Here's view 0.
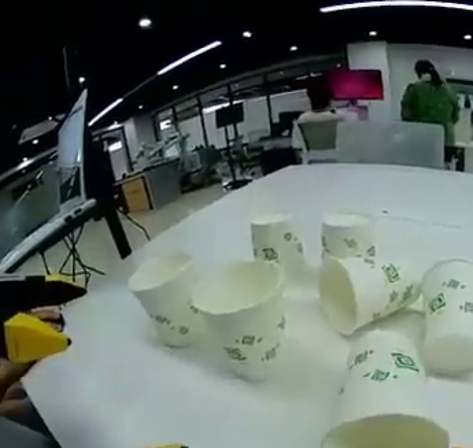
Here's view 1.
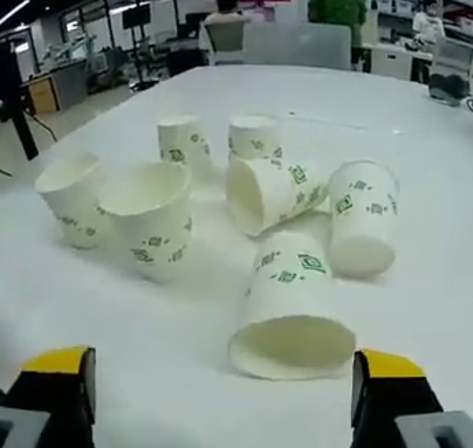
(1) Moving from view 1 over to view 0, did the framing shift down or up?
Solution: up
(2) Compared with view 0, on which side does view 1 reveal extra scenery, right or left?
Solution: right
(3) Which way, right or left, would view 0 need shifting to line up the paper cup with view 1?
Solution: left
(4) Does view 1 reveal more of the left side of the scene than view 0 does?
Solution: no
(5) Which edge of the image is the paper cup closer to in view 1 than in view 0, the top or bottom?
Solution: top
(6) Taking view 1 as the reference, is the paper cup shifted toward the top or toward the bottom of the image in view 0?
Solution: toward the bottom
